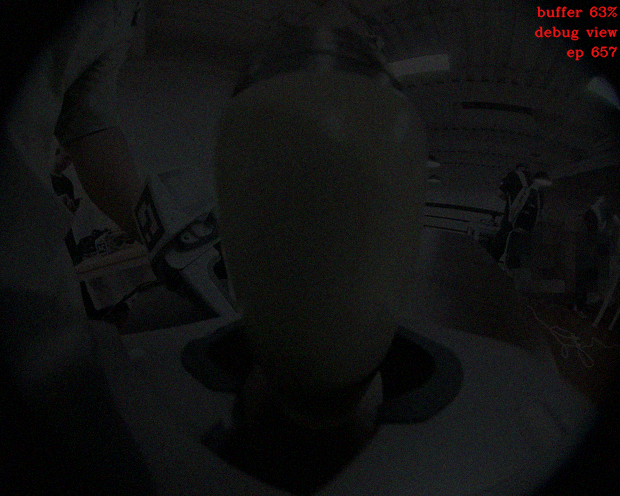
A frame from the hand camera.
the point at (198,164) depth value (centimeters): 119
